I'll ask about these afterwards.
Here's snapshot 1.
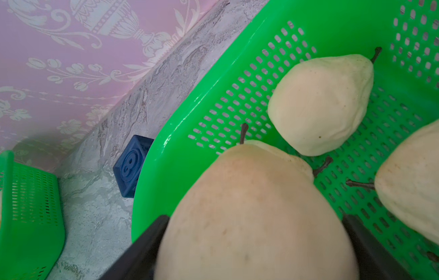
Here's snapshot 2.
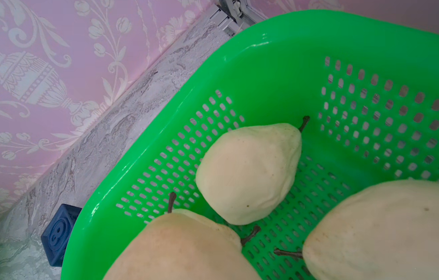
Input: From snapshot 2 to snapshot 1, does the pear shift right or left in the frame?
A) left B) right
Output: B
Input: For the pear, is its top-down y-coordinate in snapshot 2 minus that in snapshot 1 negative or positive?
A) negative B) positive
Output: B
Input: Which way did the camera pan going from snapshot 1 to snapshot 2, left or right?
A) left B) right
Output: B
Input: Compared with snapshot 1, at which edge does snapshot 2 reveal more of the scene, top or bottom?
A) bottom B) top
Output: B
